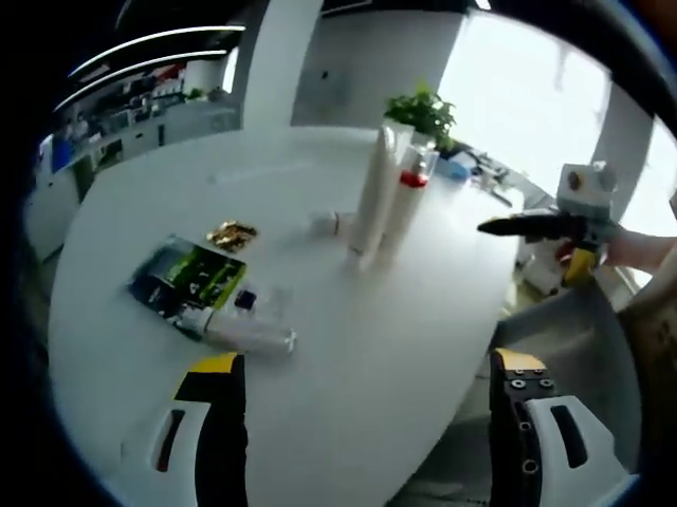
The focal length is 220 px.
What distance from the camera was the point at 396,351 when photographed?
0.22m

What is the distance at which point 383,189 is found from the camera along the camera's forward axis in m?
0.22

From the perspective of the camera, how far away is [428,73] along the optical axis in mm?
1714

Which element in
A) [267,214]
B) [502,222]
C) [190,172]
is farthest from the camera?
[190,172]

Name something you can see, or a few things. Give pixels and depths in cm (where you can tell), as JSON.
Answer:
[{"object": "tall white tube", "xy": [370, 191], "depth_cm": 21.9}, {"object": "clear bottle", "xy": [250, 333]}, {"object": "gold packet", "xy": [230, 231], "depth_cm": 29.2}, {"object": "round white table", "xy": [349, 349], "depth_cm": 20.9}, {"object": "potted plant", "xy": [423, 106], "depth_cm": 79.8}, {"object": "small tube", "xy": [327, 222], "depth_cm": 33.4}]

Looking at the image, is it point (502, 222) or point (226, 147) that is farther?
point (226, 147)

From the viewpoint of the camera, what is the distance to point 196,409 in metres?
0.12

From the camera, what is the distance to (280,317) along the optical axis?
216mm

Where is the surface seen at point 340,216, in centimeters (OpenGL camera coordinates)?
(-2.9, 6.6, -33.5)

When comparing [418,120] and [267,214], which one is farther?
[418,120]

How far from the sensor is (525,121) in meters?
1.38

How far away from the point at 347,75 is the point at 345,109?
0.51 meters

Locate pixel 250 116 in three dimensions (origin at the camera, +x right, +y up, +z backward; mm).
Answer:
(-1274, 1673, -1999)

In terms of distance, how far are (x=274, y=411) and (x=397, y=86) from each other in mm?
2855

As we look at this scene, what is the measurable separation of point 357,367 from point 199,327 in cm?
15.3

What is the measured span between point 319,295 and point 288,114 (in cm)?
300.2

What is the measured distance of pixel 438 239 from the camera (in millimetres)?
413

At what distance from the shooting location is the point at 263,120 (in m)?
2.18
